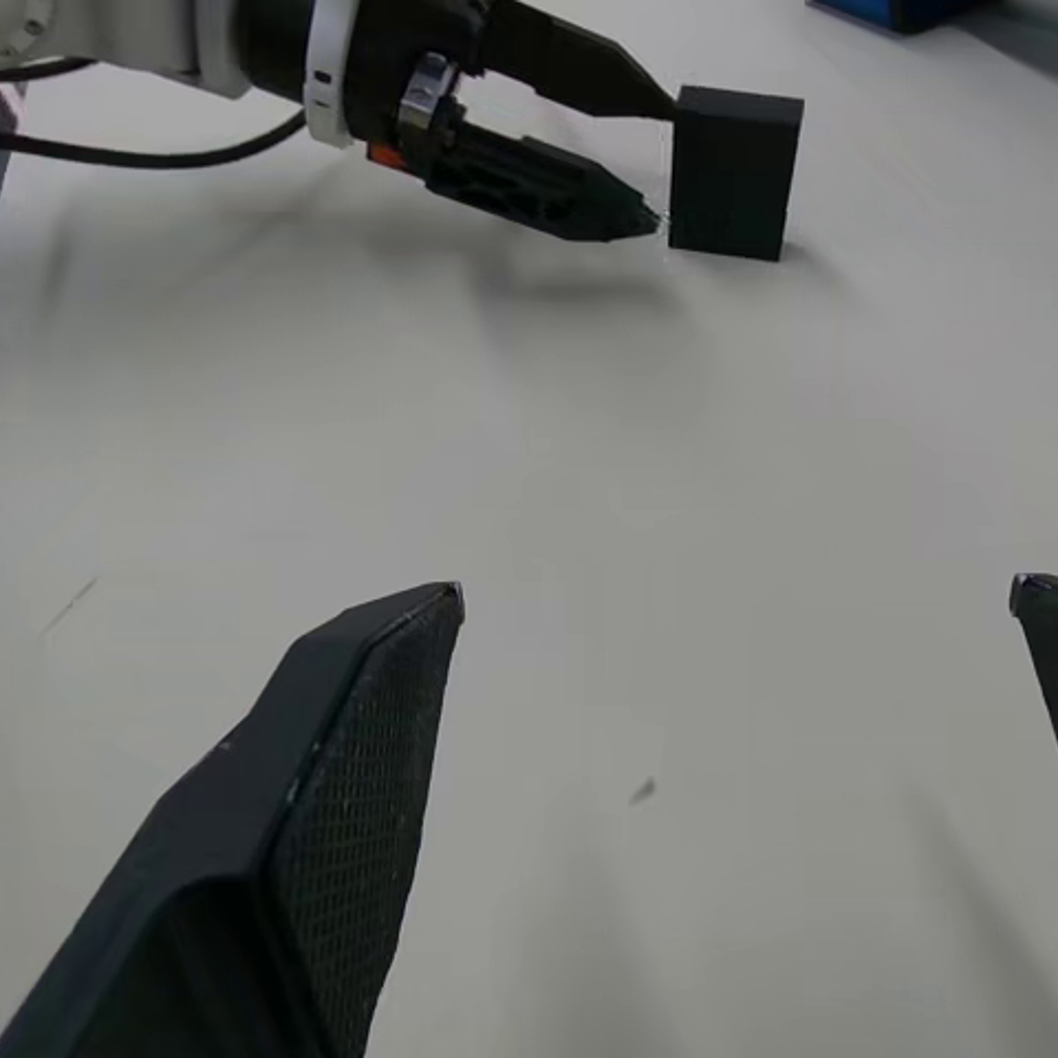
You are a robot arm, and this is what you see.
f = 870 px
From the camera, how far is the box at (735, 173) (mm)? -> The box at (735, 173) has a depth from the camera of 312 millimetres.
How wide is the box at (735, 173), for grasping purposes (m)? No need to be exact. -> The real width of the box at (735, 173) is roughly 0.04 metres.
